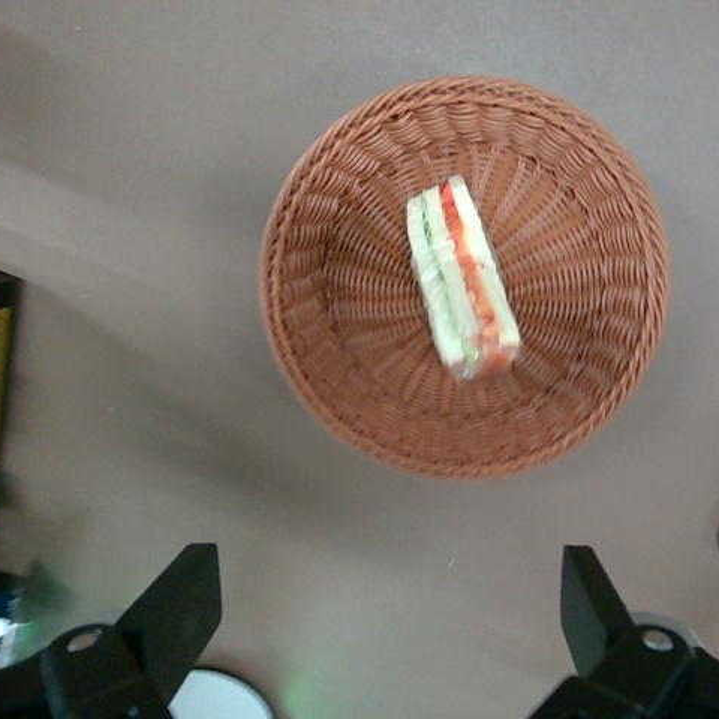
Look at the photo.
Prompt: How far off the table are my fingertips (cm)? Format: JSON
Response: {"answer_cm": 33.1}

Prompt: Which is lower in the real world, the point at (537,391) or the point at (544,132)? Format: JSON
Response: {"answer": "point at (537,391)"}

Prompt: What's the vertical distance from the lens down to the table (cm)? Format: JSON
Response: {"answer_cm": 46.6}

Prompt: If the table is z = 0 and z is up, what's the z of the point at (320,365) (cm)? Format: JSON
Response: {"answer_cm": 4.0}

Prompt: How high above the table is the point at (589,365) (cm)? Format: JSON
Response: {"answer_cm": 2.6}

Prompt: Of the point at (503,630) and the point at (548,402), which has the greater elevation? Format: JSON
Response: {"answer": "point at (548,402)"}

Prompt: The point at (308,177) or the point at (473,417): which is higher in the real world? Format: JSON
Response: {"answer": "point at (308,177)"}

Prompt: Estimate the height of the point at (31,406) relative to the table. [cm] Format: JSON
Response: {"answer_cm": 0.0}

